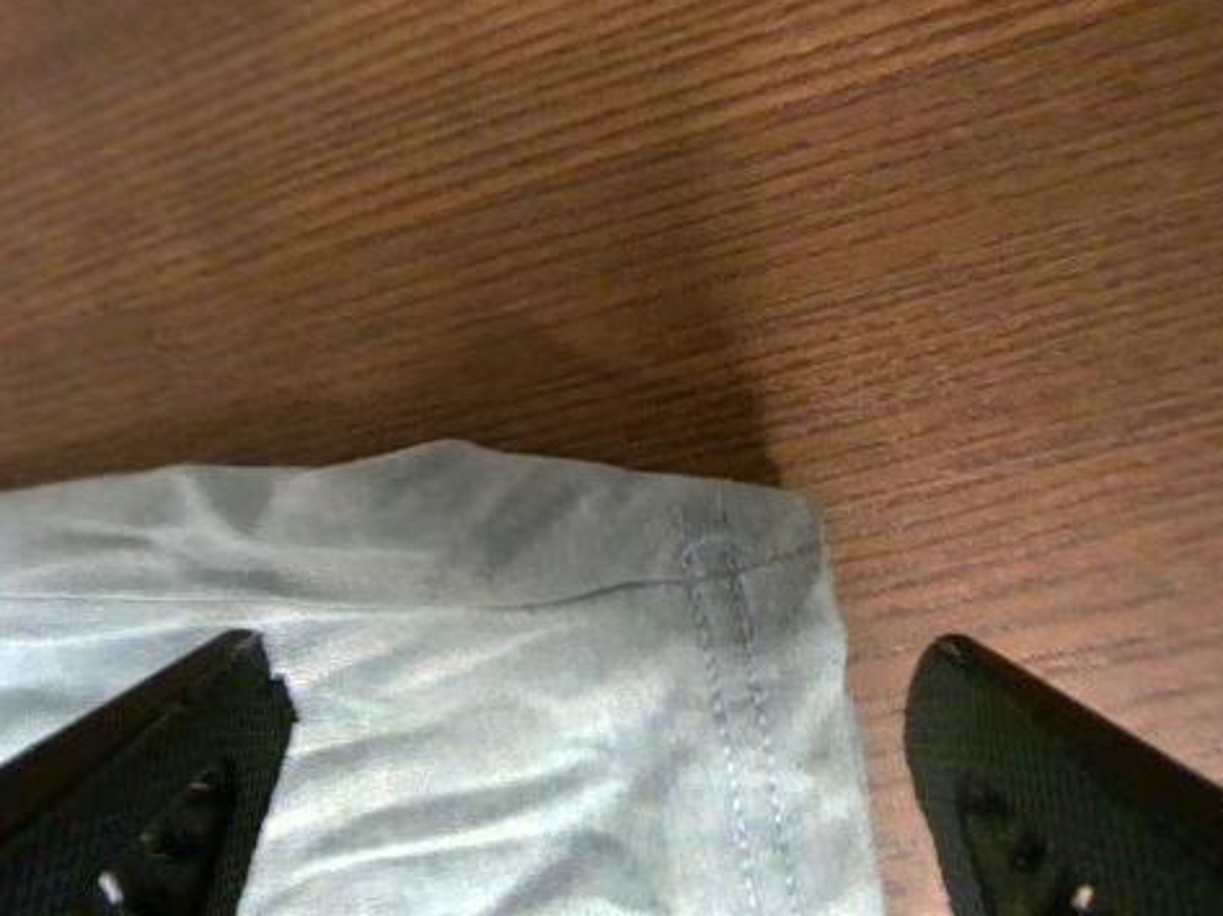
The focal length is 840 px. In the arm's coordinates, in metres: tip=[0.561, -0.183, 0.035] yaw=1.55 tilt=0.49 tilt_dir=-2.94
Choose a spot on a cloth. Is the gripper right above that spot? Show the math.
Cloth: pixel (552, 627)
Where the gripper would land: (619, 680)
Error right in the image ≈ -0.011 m
Error up in the image ≈ 0.009 m
Image right, in the arm's axes = (cos(yaw), sin(yaw)) = (cos(1.55), sin(1.55)) = (0.021, 1.000)
Image up, in the arm's axes = (-sin(yaw), cos(yaw)) = (-1.000, 0.021)
Move = error right × image right + error up × image up = -0.011 × (0.021, 1.000) + 0.009 × (-1.000, 0.021) = (-0.009, -0.011) m
Goal = tip + move = (0.561, -0.183) + (-0.009, -0.011) = (0.552, -0.194) m
Distance to move = √((-0.009)² + (-0.011)²) = 0.014 m
Lined up (within 0.02 m)? 0.014 < 0.02, so yes
